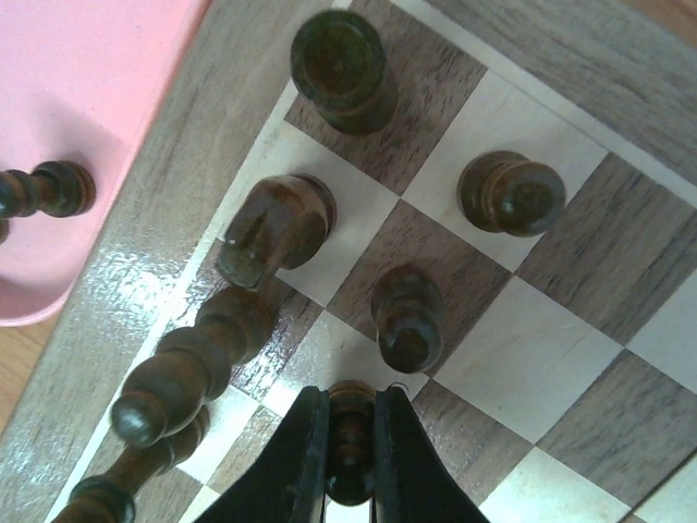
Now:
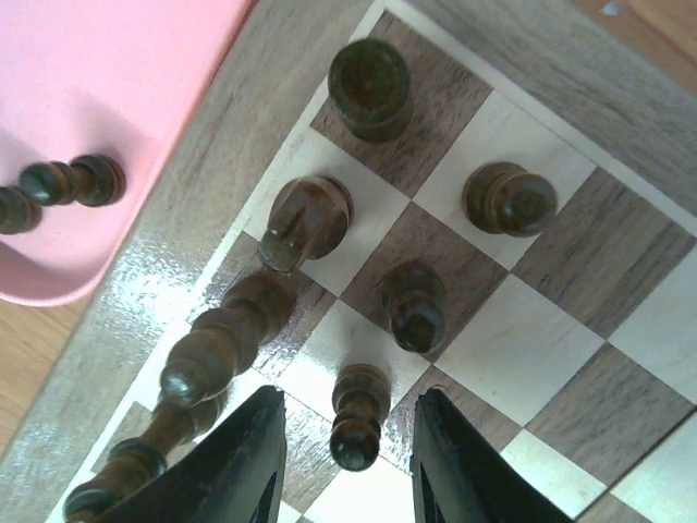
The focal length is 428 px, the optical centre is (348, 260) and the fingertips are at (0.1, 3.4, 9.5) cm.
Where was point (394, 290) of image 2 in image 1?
[384, 299]
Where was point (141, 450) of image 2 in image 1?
[103, 490]
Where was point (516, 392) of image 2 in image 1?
[525, 407]
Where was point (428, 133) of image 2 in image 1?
[416, 122]
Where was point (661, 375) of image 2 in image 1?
[689, 383]
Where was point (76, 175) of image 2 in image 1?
[36, 184]
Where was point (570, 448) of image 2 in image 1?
[587, 466]
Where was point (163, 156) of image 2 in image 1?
[130, 159]
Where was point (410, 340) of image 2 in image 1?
[399, 358]
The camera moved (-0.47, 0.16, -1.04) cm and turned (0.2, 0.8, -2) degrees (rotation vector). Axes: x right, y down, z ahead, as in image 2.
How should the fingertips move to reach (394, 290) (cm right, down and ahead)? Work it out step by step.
In image 1: (384, 299)
Lens distortion: small
Corrected for the turn = (384, 299) rotated by (-0.2, -0.8, 2) degrees = (377, 302)
Parallax in x = 377 - 394 = -17 px
Pixels from centre = 377 - 348 = 29 px
Depth = (focal length × move right - pixels from centre × move ahead) / parallax = (428 × (-0.47) - 29 × (-1.04)) / (-17) = (-201.16 - (-30.16)) / (-17) = -171 / (-17) = 10.1 cm
Right of the camera = (x - centre x) × depth / focal length = (394 - 348) × 10.1 / 428 = 1.1 cm
Down from the camera = (y - centre y) × depth / focal length = (290 - 260) × 10.1 / 428 = 0.7 cm
Offset = (right, down, depth) - fingertips = (1.1, 0.7, 10.1) - (0.1, 3.4, 9.5) = (1.0, -2.7, 0.6) cm
If I closed now, would that point be between the fingertips? no
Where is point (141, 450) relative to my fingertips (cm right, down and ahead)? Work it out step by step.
In image 1: (103, 490)
Lens distortion: small
Corrected for the turn = (103, 490) rotated by (-0.2, -0.8, 2) degrees = (87, 485)
Parallax in x = 87 - 141 = -54 px
Pixels from centre = 87 - 348 = -261 px
Depth = (focal length × move right - pixels from centre × move ahead) / parallax = (428 × (-0.47) - (-261) × (-1.04)) / (-54) = (-201.16 - 271.44) / (-54) = -472.6 / (-54) = 8.8 cm
Right of the camera = (x - centre x) × depth / focal length = (141 - 348) × 8.8 / 428 = -4.3 cm
Down from the camera = (y - centre y) × depth / focal length = (450 - 260) × 8.8 / 428 = 3.9 cm
Offset = (right, down, depth) - fingertips = (-4.3, 3.9, 8.8) - (0.1, 3.4, 9.5) = (-4.4, 0.5, -0.7) cm
If I closed now, would that point be between the fingertips? maybe
